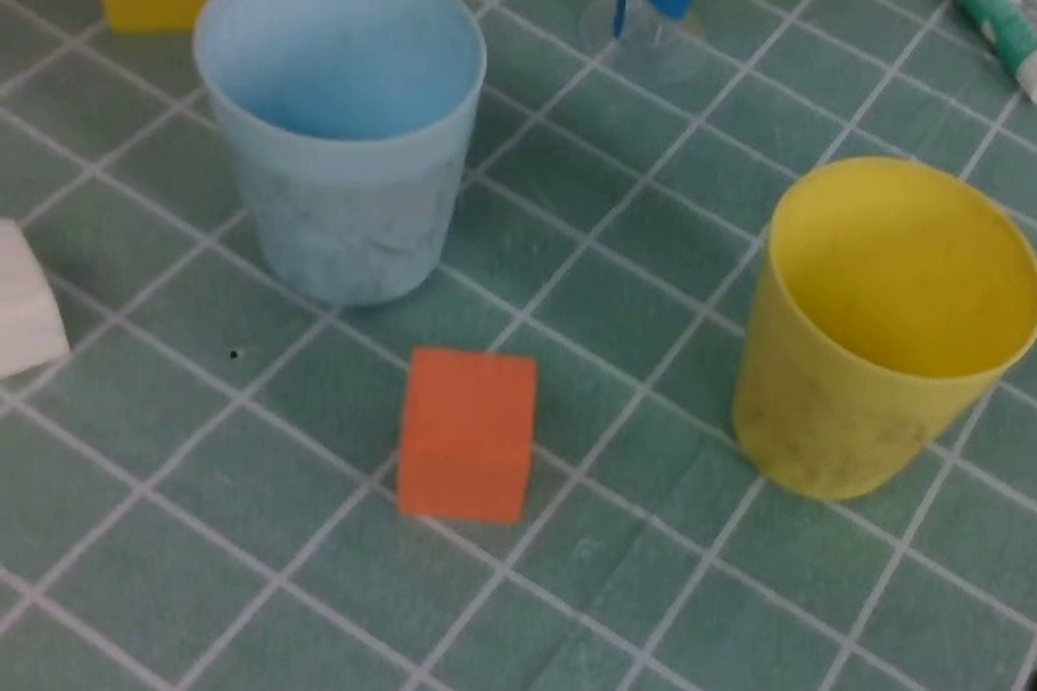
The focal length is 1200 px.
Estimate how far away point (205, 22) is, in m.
0.330
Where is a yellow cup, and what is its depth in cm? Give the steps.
Position in the image: (883, 328)
Edges: (735, 435), (985, 197)
Apparent size = √((985 − 735)² + (435 − 197)²) = 345 px
Physical size ≈ 10.3 cm
Distance = focal length × physical size / apparent size = 1200 × 10.3 / 345 = 35.8 cm
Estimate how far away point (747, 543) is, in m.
0.374
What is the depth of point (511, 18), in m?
0.489
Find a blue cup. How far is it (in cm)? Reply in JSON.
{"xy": [342, 120], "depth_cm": 39.9}
